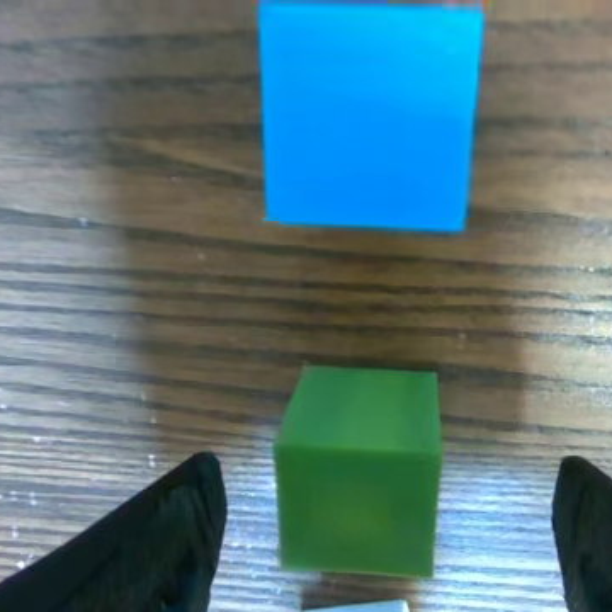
The green cube at (x=359, y=447) is roughly 2.5 cm across.
The real-world distance between the small blue cube at (x=371, y=65) and the green cube at (x=359, y=447) is approximately 5.3 cm.
